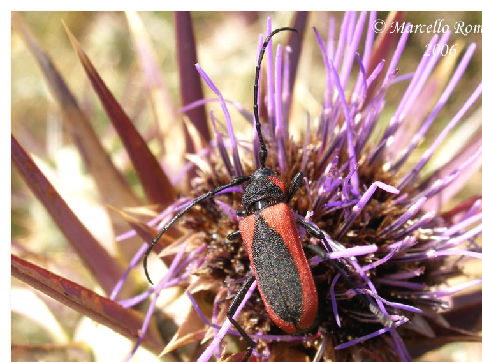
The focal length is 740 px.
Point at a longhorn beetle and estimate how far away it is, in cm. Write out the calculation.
Pixel: (269, 242)
Opposite edges: (264, 40), (282, 329)
Apparent size = sqrt((282 - 264)^2 + (329 - 40)^2) = 290 px
Physical size ≈ 2.8 cm
Depth = focal length * physical size / apparent size = 740 * 2.8 / 290 = 7.1 cm
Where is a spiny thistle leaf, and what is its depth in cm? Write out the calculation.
Pixel: (81, 133)
Opposite edges: (16, 14), (125, 228)
Apparent size = sqrt((125 - 16)^2 + (228 - 14)^2) = 240 px
Physical size ≈ 2.9 cm
Depth = focal length * physical size / apparent size = 740 * 2.9 / 240 = 8.9 cm
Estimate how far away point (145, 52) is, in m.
0.099
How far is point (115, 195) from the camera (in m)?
0.092
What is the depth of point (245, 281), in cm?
7.5
